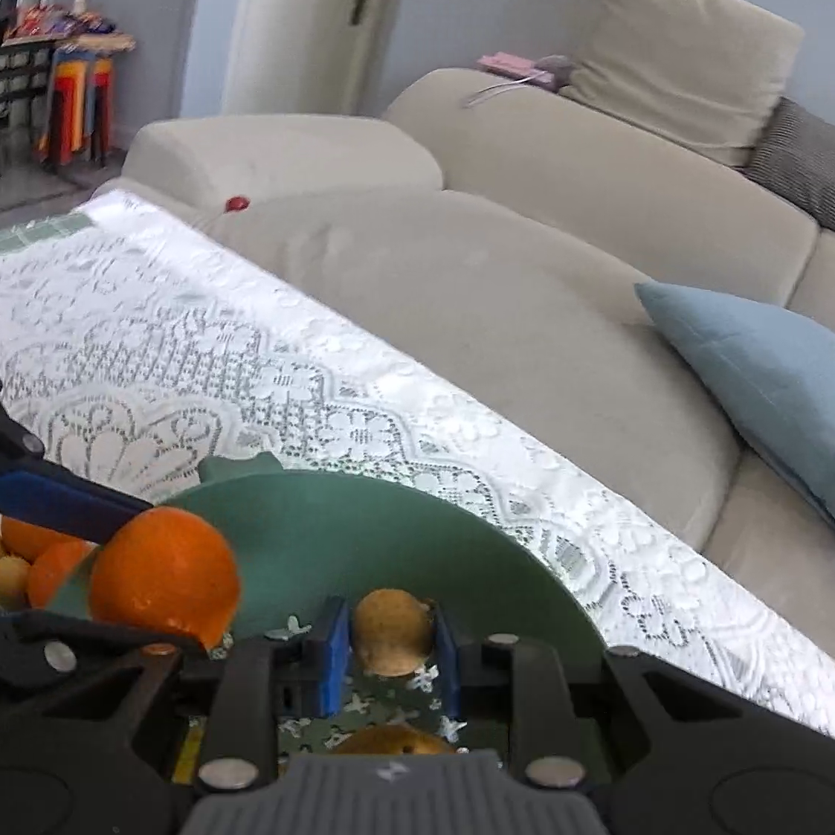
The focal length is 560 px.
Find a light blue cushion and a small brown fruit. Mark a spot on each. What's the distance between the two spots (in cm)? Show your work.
Light blue cushion: pixel (804, 397), depth ≈ 43.1 cm
Small brown fruit: pixel (391, 622), depth ≈ 13.6 cm
Offset in the image plane ≈ 41.7 cm
Depth offset = 43.1 − 13.6 = 29.5 cm
Total distance = √(offset in the image plane² + depth offset²) = √(41.7² + 29.5²) = 51.1 cm
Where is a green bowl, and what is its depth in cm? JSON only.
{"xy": [308, 535], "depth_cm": 23.1}
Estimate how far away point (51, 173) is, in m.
2.09
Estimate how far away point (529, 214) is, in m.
1.03
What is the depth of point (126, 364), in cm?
38.4
